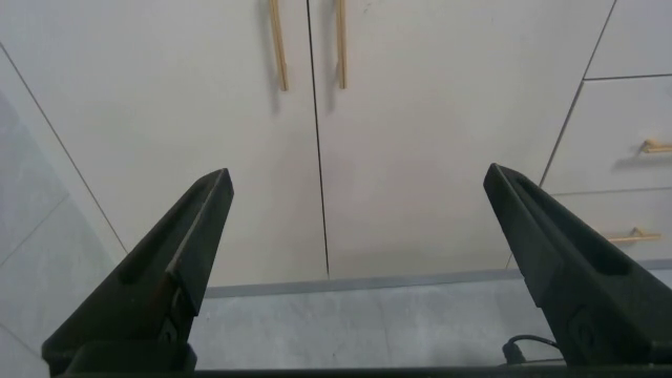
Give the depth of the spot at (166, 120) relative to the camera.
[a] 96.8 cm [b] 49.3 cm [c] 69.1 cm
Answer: [b]
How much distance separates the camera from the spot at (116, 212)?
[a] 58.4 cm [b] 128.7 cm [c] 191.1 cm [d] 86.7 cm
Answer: [a]
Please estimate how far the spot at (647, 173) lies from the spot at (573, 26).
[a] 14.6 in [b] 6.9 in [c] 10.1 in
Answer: [a]
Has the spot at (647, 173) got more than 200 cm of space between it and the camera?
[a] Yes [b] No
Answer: [b]
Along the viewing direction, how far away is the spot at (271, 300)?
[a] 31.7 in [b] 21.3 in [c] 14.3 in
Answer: [a]
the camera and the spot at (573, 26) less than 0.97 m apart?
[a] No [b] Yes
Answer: [b]
